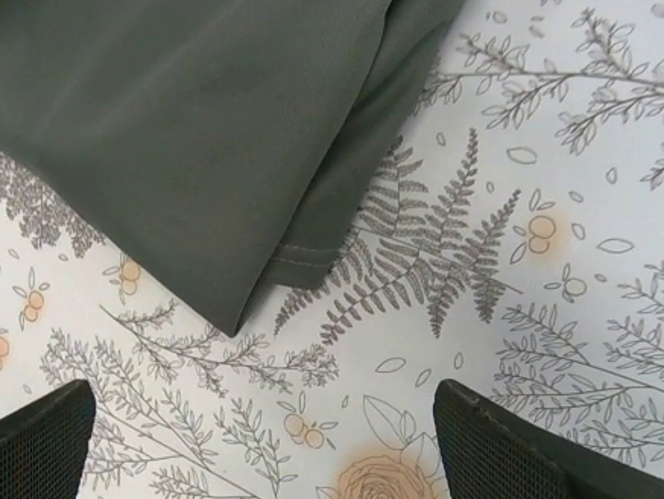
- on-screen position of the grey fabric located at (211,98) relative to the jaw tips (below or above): Above.
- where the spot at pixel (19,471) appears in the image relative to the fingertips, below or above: Below.
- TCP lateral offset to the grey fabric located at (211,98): Left 2.1 centimeters.
